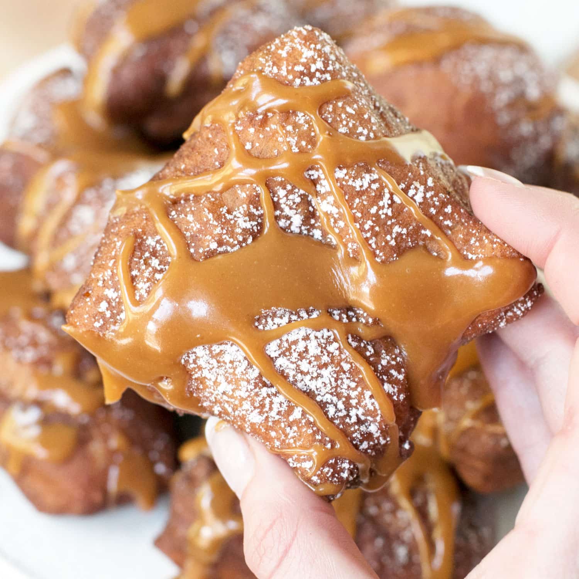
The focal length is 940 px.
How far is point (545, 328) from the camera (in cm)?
22.0
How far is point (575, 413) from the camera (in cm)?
17.2
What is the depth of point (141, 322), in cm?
18.1
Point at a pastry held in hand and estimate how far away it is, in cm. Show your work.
Position in the image: (298, 270)
Endpoints: (180, 408), (417, 131)
Apparent size = √((417 − 180)² + (408 − 131)²) = 365 px
Actual size ≈ 7.2 cm
Distance = focal length × actual size / apparent size = 940 × 7.2 / 365 = 18.5 cm
